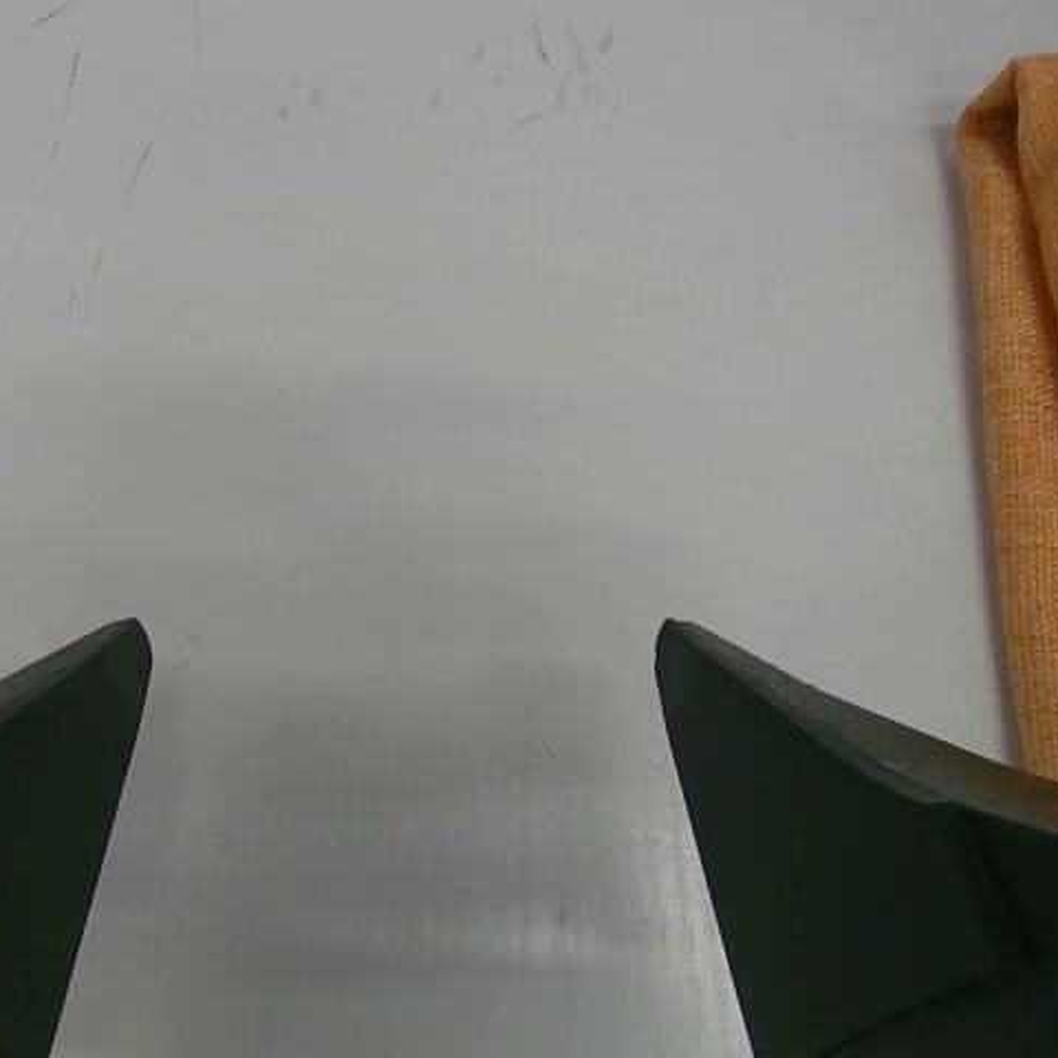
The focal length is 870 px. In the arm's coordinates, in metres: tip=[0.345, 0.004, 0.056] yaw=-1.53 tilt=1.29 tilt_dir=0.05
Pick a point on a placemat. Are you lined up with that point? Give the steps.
Placemat: at (1045, 331)
Where the gripper would land, going straight down: (410, 701)
Offset right in the image ≈ 0.155 m
Offset up in the image ≈ 0.085 m
Image right, in the arm's axes = (cos(yaw), sin(yaw)) = (cos(-1.53), sin(-1.53)) = (0.041, -0.999)
Image up, in the arm's axes = (-sin(yaw), cos(yaw)) = (0.999, 0.041)
Move = offset right * image right + offset up * image up = 0.155 * (0.041, -0.999) + 0.085 * (0.999, 0.041) = (0.091, -0.151) m
Goal = tip + move = (0.345, 0.004) + (0.091, -0.151) = (0.436, -0.147) m
Length of the move = sqrt(0.091^2 + (-0.151)^2) = 0.176 m
Lined up (within 0.02 m)? 0.176 >= 0.02, so no
